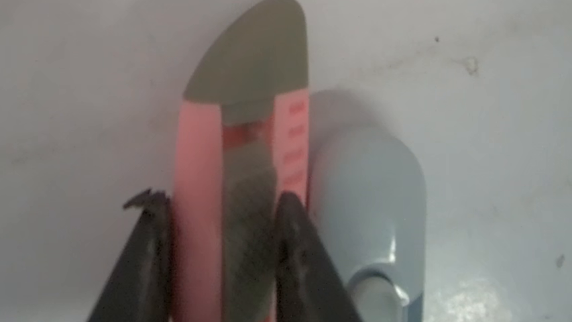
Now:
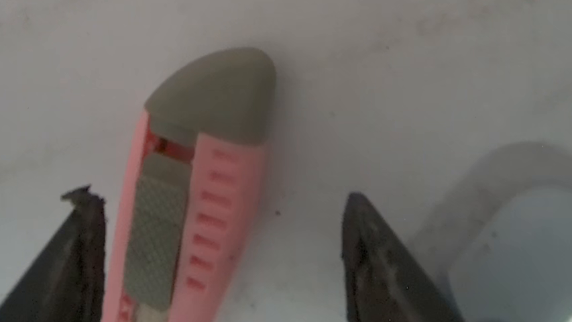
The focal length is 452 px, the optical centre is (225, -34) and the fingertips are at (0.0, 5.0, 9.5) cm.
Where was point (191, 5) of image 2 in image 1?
[504, 100]
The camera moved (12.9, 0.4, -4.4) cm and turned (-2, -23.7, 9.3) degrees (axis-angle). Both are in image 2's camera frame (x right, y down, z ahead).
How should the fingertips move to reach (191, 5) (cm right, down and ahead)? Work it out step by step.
Match in image 1: (504, 100)
Lens distortion: small
Corrected for the turn = (504, 100) rotated by (2, 23.7, -9.3) degrees = (905, 56)
Disparity in x = 905 - 191 = 714 px
Pixels from centre = 905 - 225 = 680 px
Depth = (focal length × move right - pixels from centre × move ahead) / disparity = (452 × 12.9 - 680 × (-4.4)) / 714 = (5830.8 - (-2992)) / 714 = 8822.8 / 714 = 12.4 cm
Right of the camera = (x - centre x) × depth / focal length = (191 - 225) × 12.4 / 452 = -0.9 cm
Down from the camera = (y - centre y) × depth / focal length = (5 - (-34)) × 12.4 / 452 = 1.1 cm
Offset = (right, down, depth) - fingertips = (-0.9, 1.1, 12.4) - (0.0, 5.0, 9.5) = (-0.9, -3.9, 2.9) cm
Is that point where the fingertips would close? no
